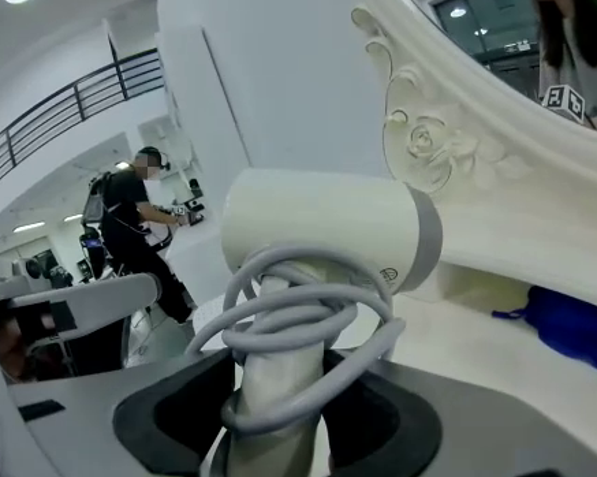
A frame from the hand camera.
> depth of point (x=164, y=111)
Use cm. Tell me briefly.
Point (x=164, y=111) appears at a camera distance of 237.2 cm.
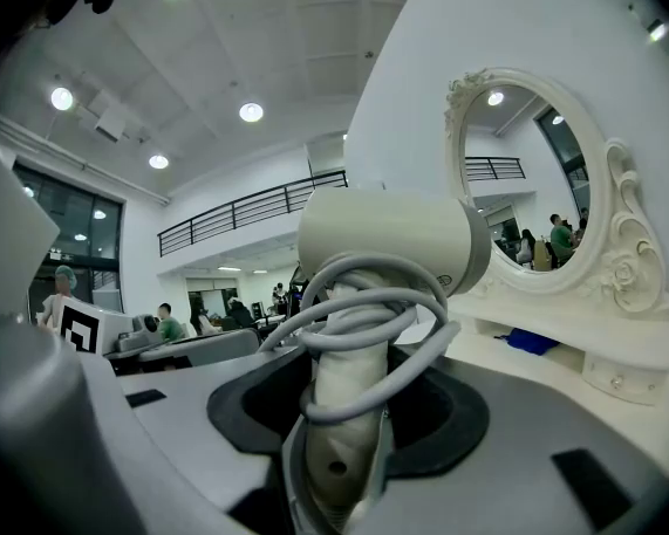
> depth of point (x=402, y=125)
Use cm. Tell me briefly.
Point (x=402, y=125) appears at a camera distance of 85.6 cm.
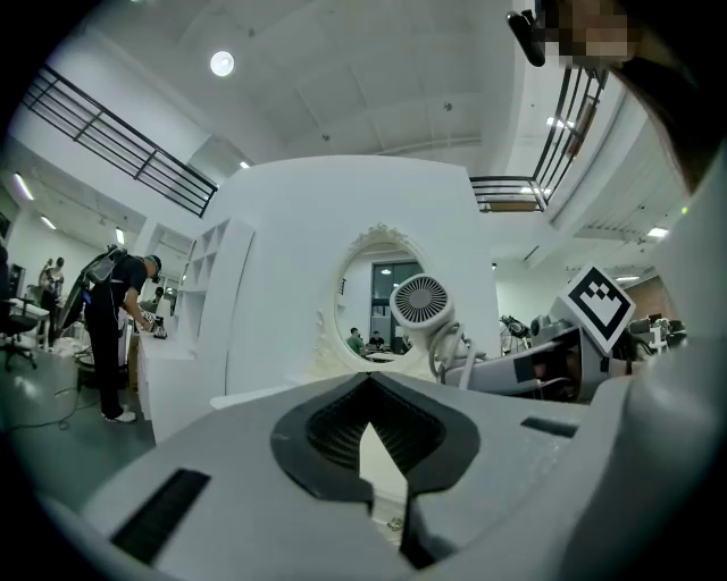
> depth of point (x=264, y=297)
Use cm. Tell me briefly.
Point (x=264, y=297) appears at a camera distance of 107.5 cm.
